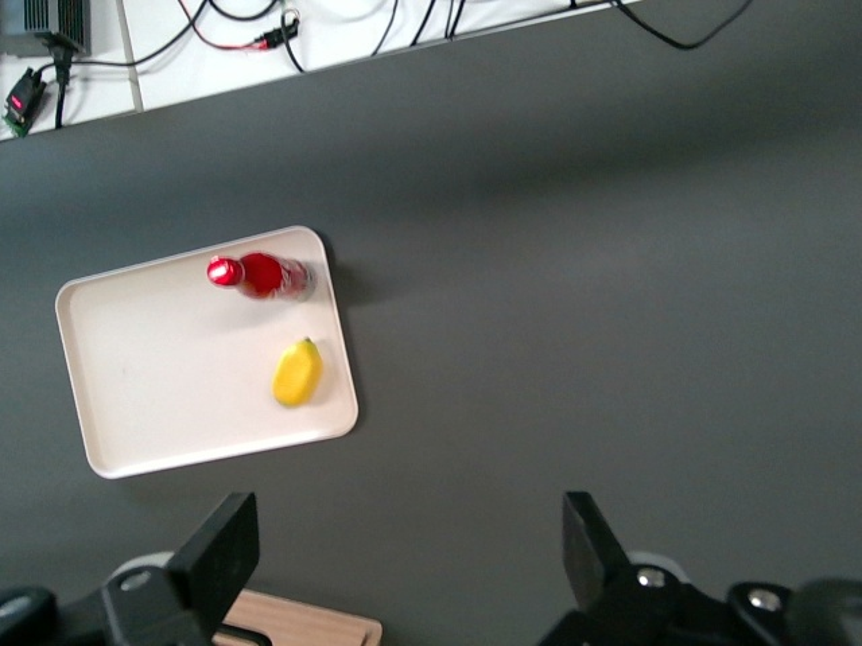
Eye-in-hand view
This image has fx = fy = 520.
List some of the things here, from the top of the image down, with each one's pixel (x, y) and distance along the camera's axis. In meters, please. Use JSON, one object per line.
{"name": "red bottle", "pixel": [259, 275], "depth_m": 0.507}
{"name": "white rectangular tray", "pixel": [169, 368], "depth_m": 0.672}
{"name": "yellow mango", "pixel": [296, 377], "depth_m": 0.617}

